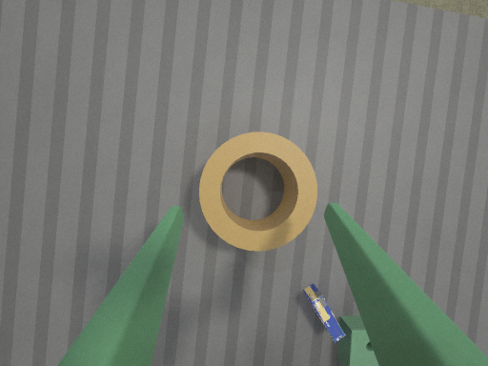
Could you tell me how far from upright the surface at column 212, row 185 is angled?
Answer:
90 deg
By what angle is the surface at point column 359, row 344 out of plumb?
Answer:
90 deg
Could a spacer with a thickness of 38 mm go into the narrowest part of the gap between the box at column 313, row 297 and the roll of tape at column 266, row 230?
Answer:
yes
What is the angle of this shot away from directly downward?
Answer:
5 deg
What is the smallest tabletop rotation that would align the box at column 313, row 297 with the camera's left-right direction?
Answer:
60 deg
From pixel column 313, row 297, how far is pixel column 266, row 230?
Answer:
109 mm
